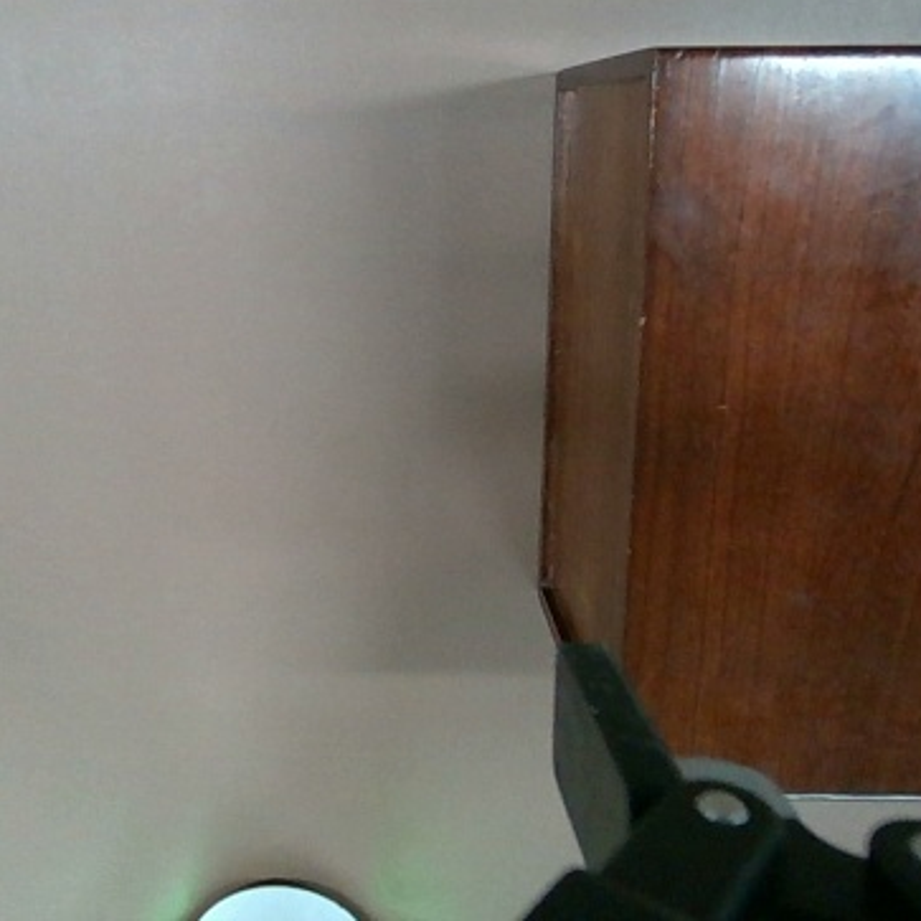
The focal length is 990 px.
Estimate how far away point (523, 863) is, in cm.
71.2
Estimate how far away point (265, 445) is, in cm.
65.6
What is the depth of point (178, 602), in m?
0.681
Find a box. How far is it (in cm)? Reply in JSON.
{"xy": [876, 424], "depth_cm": 42.3}
